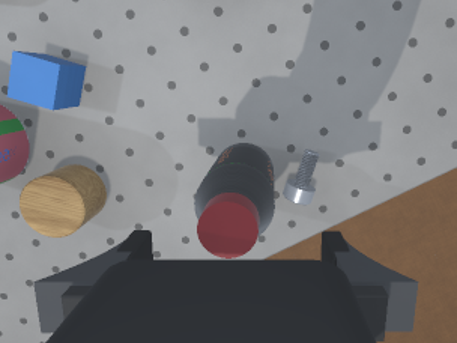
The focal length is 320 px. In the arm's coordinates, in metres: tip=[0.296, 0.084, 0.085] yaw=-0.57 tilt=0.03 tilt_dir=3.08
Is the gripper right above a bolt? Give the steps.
Bolt: at (301, 185)
Going straight down, the gripper lands at: (239, 236)
Gap right in the image ≈ 0.038 m
Gap up in the image ≈ -0.002 m
Image right, in the arm's axes = (cos(yaw), sin(yaw)) = (cos(-0.57), sin(-0.57)) = (0.842, -0.540)
Image up, in the arm's axes = (-sin(yaw), cos(yaw)) = (0.540, 0.842)
Move = gap right * image right + gap up * image up = 0.038 * (0.842, -0.540) + (-0.002) * (0.540, 0.842) = (0.031, -0.022) m
Goal = tip + move = (0.296, 0.084) + (0.031, -0.022) = (0.327, 0.062) m
Distance to move = sqrt(0.031^2 + (-0.022)^2) = 0.038 m
Lined up (within 0.02 m)? 0.038 >= 0.02, so no
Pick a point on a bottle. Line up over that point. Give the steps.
Bottle: at (235, 200)
Going straight down, the gripper lands at: (239, 236)
Gap right in the image ≈ -0.002 m
Gap up in the image ≈ 0.018 m
Image right, in the arm's axes = (cos(yaw), sin(yaw)) = (cos(-0.57), sin(-0.57)) = (0.842, -0.540)
Image up, in the arm's axes = (-sin(yaw), cos(yaw)) = (0.540, 0.842)
Move = gap right * image right + gap up * image up = -0.002 * (0.842, -0.540) + 0.018 * (0.540, 0.842) = (0.008, 0.016) m
Goal = tip + move = (0.296, 0.084) + (0.008, 0.016) = (0.304, 0.100) m
Distance to move = sqrt(0.008^2 + 0.016^2) = 0.018 m
Lined up before moving (within 0.02 m)? 0.018 < 0.02, so yes
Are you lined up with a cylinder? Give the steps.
Cylinder: at (62, 200)
Going straight down, the gripper lands at: (239, 236)
Gap right in the image ≈ -0.131 m
Gap up in the image ≈ -0.009 m (as if seen from straight overhead; perspective puts the point's pixel above the landing spot)
Image right, in the arm's axes = (cos(yaw), sin(yaw)) = (cos(-0.57), sin(-0.57)) = (0.842, -0.540)
Image up, in the arm's axes = (-sin(yaw), cos(yaw)) = (0.540, 0.842)
Move = gap right * image right + gap up * image up = -0.131 * (0.842, -0.540) + (-0.009) * (0.540, 0.842) = (-0.115, 0.063) m
Goal = tip + move = (0.296, 0.084) + (-0.115, 0.063) = (0.181, 0.147) m
Distance to move = sqrt((-0.115)^2 + 0.063^2) = 0.131 m
Lined up (within 0.02 m)? 0.131 >= 0.02, so no
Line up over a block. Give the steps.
Block: at (45, 80)
Going straight down, the gripper lands at: (239, 236)
Gap right in the image ≈ -0.133 m
Gap up in the image ≈ 0.073 m
Image right, in the arm's axes = (cos(yaw), sin(yaw)) = (cos(-0.57), sin(-0.57)) = (0.842, -0.540)
Image up, in the arm's axes = (-sin(yaw), cos(yaw)) = (0.540, 0.842)
Move = gap right * image right + gap up * image up = -0.133 * (0.842, -0.540) + 0.073 * (0.540, 0.842) = (-0.073, 0.133) m
Goal = tip + move = (0.296, 0.084) + (-0.073, 0.133) = (0.223, 0.217) m
Distance to move = sqrt((-0.073)^2 + 0.133^2) = 0.152 m
Lined up before moving (within 0.02 m)? 0.152 >= 0.02, so no
